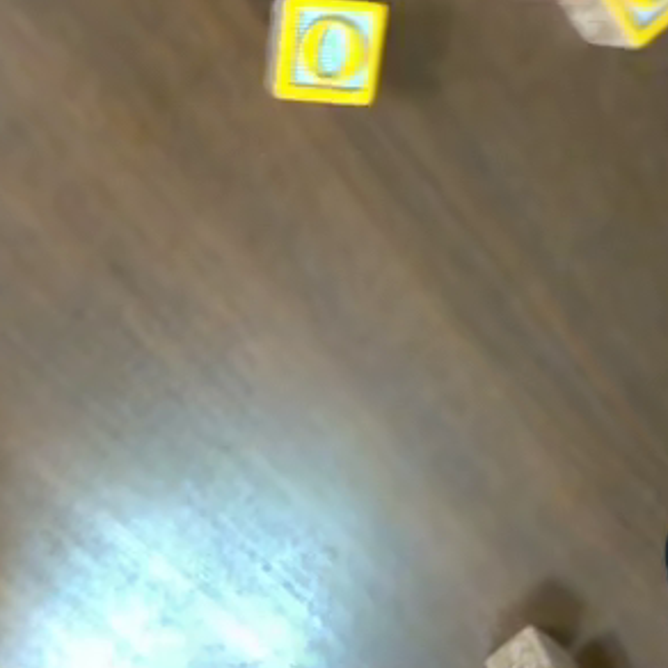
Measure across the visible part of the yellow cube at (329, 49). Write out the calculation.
Physical span ~ 3.3 cm
Edge pixels: (272, 44), (381, 55)
Apparent span = sqrt((381 - 272)**2 + (55 - 44)**2) = 110 px
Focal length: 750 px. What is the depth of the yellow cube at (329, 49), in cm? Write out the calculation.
Distance = focal length * physical span / apparent span = 750 * 3.3 / 110 = 22.5 cm
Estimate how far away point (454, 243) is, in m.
0.282
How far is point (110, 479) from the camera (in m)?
0.303
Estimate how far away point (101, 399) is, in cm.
29.1
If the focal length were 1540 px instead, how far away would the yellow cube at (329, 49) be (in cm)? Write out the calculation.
Distance = focal length * physical span / apparent span = 1540 * 3.3 / 110 = 46.2 cm
